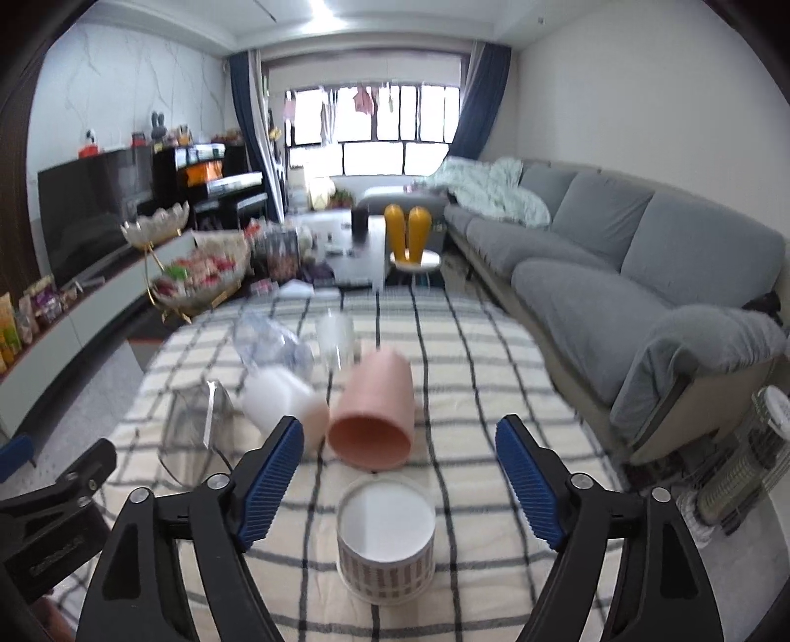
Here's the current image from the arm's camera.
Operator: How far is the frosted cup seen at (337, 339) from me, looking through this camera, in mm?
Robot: 364
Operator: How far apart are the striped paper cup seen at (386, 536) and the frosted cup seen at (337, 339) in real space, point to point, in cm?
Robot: 27
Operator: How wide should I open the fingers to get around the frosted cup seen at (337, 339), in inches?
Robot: 2
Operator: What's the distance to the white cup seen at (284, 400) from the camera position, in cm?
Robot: 24
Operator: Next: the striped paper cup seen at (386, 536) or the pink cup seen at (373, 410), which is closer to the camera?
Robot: striped paper cup
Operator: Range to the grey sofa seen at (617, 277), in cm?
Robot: 101
